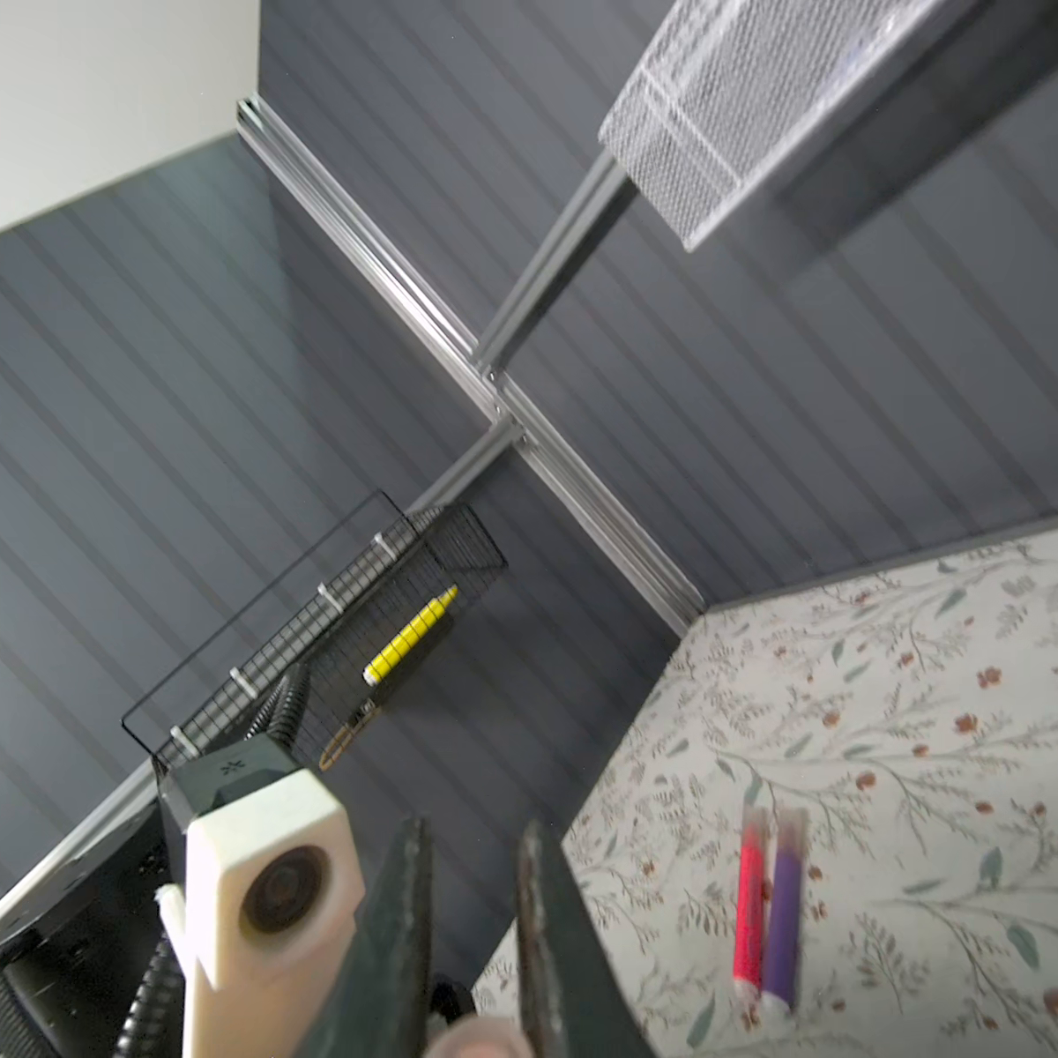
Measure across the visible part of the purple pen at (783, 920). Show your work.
Real size: about 13.0 cm
Opposite edges: (777, 1011), (791, 811)
Size in the image = sqrt((791 - 777)^2 + (1011 - 811)^2) = 200 px
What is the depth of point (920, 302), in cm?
48.0
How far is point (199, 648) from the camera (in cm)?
64.3
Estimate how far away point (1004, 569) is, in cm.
47.7
